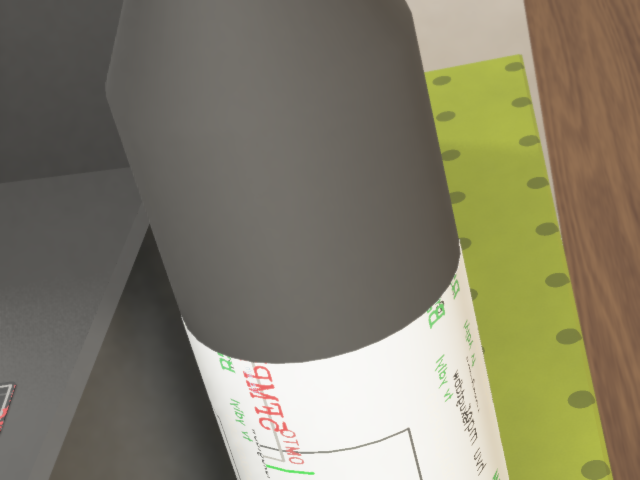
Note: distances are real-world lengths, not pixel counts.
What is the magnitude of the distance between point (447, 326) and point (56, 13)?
0.436 meters

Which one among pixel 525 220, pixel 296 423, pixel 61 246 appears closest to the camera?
pixel 296 423

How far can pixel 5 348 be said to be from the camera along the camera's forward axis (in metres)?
0.736

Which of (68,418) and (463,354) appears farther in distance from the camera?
(463,354)

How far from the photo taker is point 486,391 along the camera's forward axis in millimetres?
474

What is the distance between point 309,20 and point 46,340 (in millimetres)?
391

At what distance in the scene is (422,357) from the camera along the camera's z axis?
17.09 inches

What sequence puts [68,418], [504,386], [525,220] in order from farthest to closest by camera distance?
[525,220], [504,386], [68,418]

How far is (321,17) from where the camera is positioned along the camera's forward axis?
38.2 cm

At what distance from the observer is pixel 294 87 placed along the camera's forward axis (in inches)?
14.94

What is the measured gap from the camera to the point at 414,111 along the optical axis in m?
0.407

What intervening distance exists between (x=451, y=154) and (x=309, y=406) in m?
0.386

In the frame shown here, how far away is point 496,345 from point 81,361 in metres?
0.278

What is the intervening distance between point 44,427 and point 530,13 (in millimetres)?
1971

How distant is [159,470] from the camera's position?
18.11 inches

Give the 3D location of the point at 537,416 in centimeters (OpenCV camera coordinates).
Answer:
(8.9, 7.3, 61.4)

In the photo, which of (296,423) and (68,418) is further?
(296,423)

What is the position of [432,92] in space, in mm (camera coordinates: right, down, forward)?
(65, -85, 860)

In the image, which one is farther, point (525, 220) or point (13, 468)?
point (525, 220)

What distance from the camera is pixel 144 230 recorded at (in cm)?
47.2

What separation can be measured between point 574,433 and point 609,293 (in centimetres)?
128.0

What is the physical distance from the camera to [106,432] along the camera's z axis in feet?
1.385

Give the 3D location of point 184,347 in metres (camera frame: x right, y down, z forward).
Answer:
(-0.045, 0.036, 0.495)
